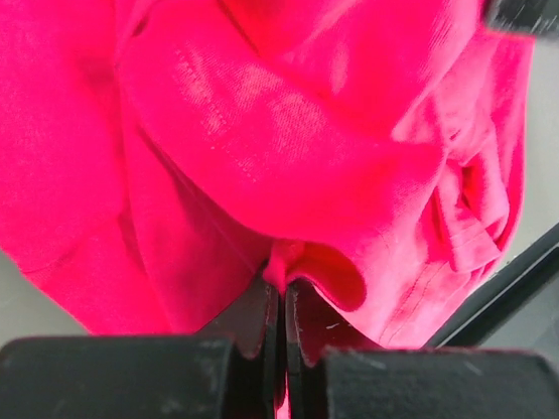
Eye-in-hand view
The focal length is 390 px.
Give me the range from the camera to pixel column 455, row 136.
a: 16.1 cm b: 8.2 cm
a
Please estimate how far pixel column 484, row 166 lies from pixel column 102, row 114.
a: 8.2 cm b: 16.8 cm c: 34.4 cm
b
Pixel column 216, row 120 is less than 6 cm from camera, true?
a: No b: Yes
a
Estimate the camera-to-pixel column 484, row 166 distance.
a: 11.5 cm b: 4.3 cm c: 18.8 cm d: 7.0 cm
c
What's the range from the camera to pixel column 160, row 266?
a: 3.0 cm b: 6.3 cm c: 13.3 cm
c
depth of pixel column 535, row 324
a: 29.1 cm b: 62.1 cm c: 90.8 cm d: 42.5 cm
a
